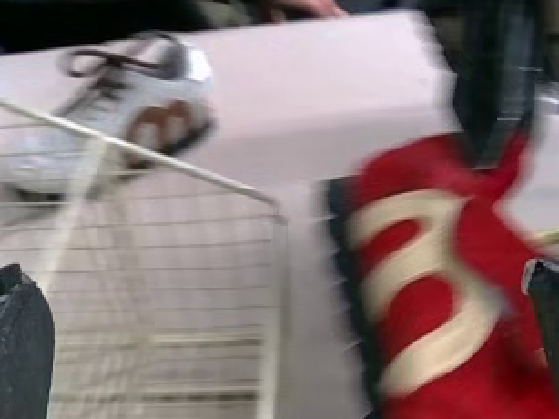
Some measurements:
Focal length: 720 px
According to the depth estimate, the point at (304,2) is 0.904 m from the camera.
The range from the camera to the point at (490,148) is 0.244 m.
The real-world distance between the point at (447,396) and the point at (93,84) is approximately 0.371 m.
